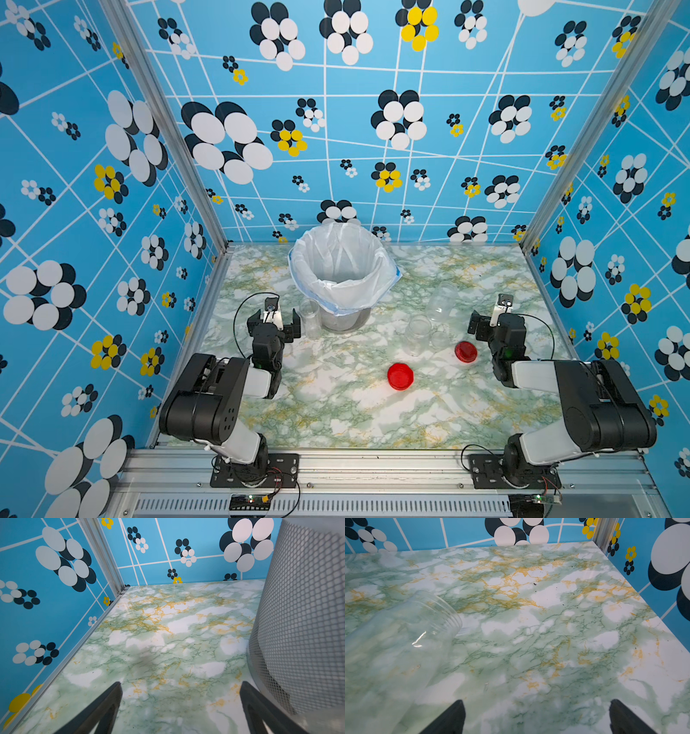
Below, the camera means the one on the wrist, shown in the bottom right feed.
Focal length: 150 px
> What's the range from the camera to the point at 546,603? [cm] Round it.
25 cm
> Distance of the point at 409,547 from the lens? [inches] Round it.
15 in
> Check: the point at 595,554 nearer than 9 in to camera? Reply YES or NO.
NO
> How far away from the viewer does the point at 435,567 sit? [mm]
324 mm
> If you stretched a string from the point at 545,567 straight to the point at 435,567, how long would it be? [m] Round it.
0.23 m
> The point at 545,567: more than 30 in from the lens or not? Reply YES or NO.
NO
